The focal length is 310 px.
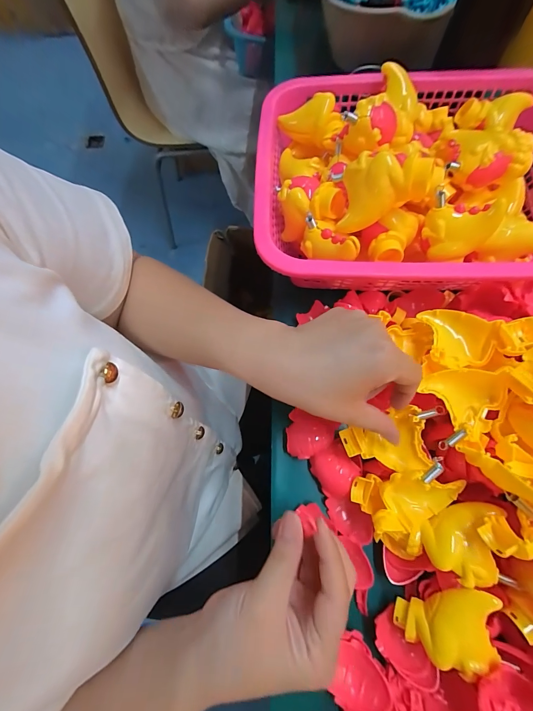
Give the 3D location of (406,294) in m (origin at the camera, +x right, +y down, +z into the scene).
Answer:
(0.155, -0.067, 0.340)

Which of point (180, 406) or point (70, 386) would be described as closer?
point (70, 386)

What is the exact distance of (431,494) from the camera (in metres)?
0.244

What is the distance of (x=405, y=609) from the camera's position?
239mm

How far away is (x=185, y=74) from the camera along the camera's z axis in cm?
73.9

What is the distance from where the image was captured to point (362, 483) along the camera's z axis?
26.2 centimetres

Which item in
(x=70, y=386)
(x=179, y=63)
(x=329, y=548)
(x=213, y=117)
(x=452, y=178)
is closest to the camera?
(x=70, y=386)

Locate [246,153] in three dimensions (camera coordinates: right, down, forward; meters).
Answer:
(-0.056, -0.554, 0.838)

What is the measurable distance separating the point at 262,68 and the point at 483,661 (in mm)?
994

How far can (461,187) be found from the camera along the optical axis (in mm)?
306

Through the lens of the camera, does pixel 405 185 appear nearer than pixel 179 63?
Yes

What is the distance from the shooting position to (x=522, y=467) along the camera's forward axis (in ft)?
0.703

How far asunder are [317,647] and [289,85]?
0.506m

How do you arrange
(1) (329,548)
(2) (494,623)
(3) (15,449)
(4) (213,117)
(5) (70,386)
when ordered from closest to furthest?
(3) (15,449) → (5) (70,386) → (1) (329,548) → (2) (494,623) → (4) (213,117)

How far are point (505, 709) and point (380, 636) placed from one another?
0.078 m

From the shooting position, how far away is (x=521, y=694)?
20.2cm

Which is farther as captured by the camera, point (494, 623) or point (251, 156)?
point (251, 156)

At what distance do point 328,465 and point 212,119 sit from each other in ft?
3.068

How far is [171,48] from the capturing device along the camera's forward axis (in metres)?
0.690

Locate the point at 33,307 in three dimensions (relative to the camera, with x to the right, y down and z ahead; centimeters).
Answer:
(-12.5, -2.6, 16.4)

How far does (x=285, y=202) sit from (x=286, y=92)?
0.507 feet

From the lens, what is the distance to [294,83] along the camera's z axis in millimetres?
349

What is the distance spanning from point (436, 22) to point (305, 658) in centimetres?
65.9
